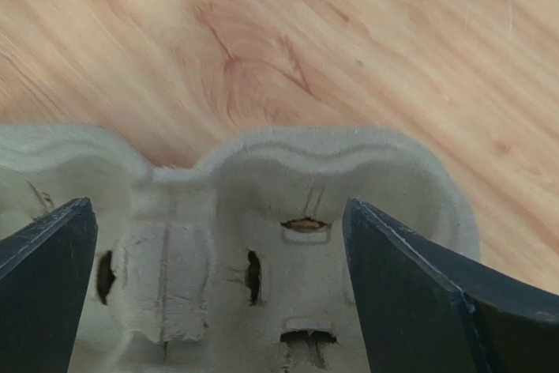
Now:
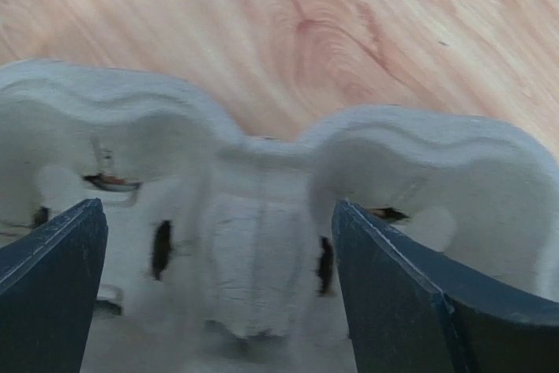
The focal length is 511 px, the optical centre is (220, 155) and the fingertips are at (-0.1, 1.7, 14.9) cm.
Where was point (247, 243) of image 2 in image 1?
[156, 259]
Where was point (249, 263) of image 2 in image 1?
[158, 277]
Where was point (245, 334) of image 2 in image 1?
[160, 340]
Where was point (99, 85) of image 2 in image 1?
[25, 138]
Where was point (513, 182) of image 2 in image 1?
[405, 182]
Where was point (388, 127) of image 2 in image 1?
[278, 145]
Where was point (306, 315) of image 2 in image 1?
[236, 322]
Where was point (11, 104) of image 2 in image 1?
out of view
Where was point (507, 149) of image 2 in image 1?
[389, 152]
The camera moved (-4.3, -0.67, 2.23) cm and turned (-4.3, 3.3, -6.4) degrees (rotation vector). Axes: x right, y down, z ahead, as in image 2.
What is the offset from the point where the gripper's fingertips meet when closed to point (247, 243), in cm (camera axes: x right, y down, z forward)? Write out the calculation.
Same point in image 1: (156, 259)
Lens distortion: small
Without the rotation = (156, 259) rotated by (4.3, -3.3, 6.4) degrees = (118, 211)
Shift in x = 118 - 247 = -129 px
Pixels from centre = 118 - 220 = -102 px
Depth = (focal length * move right - pixels from centre * move ahead) / shift = (511 * (-4.3) - (-102) * 2.23) / (-129) = (-2197.3 - (-227.46)) / (-129) = -1969.84 / (-129) = 15.3 cm
Right of the camera = (x - centre x) * depth / focal length = (247 - 220) * 15.3 / 511 = 0.8 cm
Down from the camera = (y - centre y) * depth / focal length = (243 - 155) * 15.3 / 511 = 2.6 cm
Offset = (right, down, depth) - fingertips = (0.8, 2.6, 15.3) - (-0.1, 1.7, 14.9) = (0.9, 0.9, 0.4) cm
Is that point where the fingertips would close? yes
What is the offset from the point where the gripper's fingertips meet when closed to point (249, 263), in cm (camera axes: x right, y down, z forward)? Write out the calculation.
Same point in image 1: (158, 277)
Lens distortion: small
Without the rotation = (158, 277) rotated by (4.3, -3.3, 6.4) degrees = (118, 229)
Shift in x = 118 - 249 = -131 px
Pixels from centre = 118 - 220 = -102 px
Depth = (focal length * move right - pixels from centre * move ahead) / shift = (511 * (-4.3) - (-102) * 2.23) / (-131) = (-2197.3 - (-227.46)) / (-131) = -1969.84 / (-131) = 15.0 cm
Right of the camera = (x - centre x) * depth / focal length = (249 - 220) * 15.0 / 511 = 0.9 cm
Down from the camera = (y - centre y) * depth / focal length = (263 - 155) * 15.0 / 511 = 3.2 cm
Offset = (right, down, depth) - fingertips = (0.9, 3.2, 15.0) - (-0.1, 1.7, 14.9) = (1.0, 1.5, 0.1) cm
Is that point where the fingertips would close? yes
